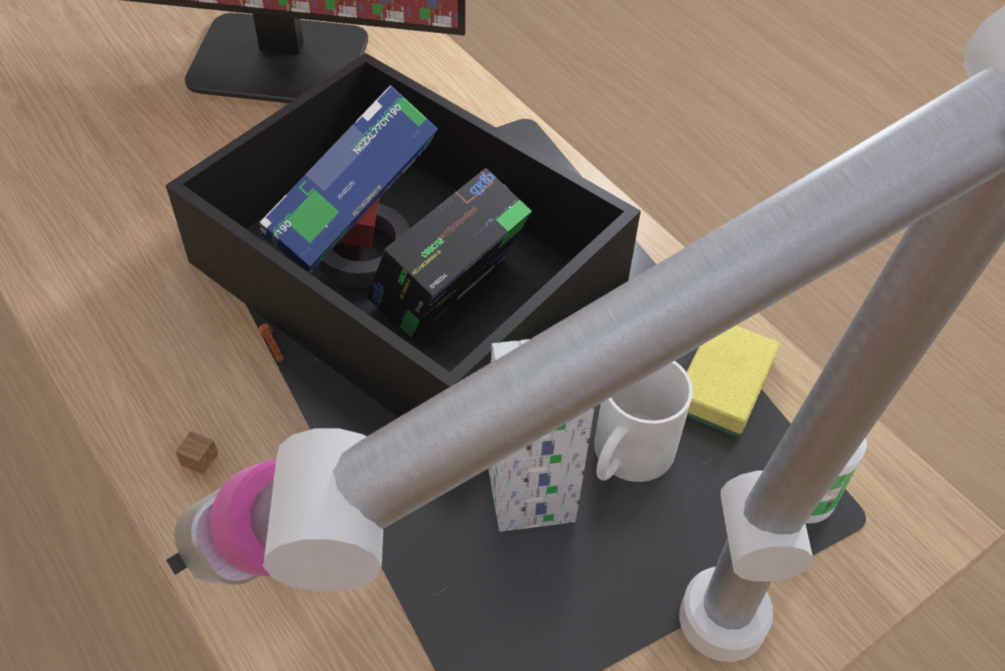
closest to cam between the spot at column 36, row 429 and the sponge located at column 729, row 378?
[1] the sponge located at column 729, row 378 [2] the spot at column 36, row 429
Answer: 1
How far into the scene is the mug located at column 639, row 438, counting from the camera?
[1] 0.63 m [2] 0.99 m
Answer: 2
Could you figure out which of the spot at column 693, row 407 and the monitor located at column 296, row 45 is farther away?
[1] the spot at column 693, row 407 [2] the monitor located at column 296, row 45
Answer: 2
Less than 2 m between the lens and the box located at column 447, row 253?
[1] No [2] Yes
Answer: 2
